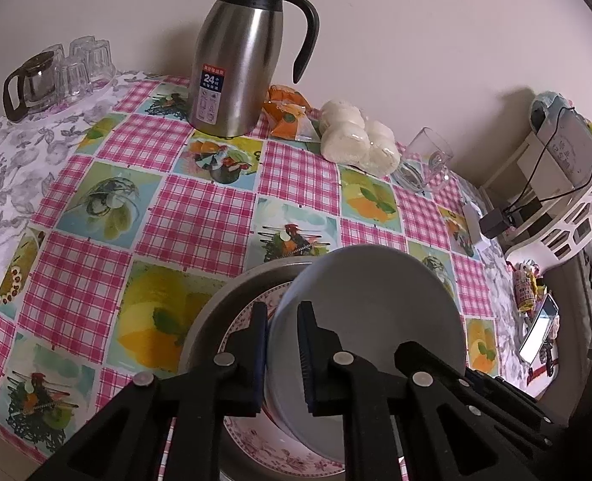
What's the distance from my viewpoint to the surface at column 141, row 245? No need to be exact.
25cm from the camera.

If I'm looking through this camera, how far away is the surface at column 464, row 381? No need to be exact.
It's roughly 10cm from the lens.

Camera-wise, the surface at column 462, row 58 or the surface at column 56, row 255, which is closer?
The surface at column 56, row 255 is closer.

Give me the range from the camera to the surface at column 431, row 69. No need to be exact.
Close to 44cm.

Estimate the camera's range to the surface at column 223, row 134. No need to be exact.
38cm, roughly.

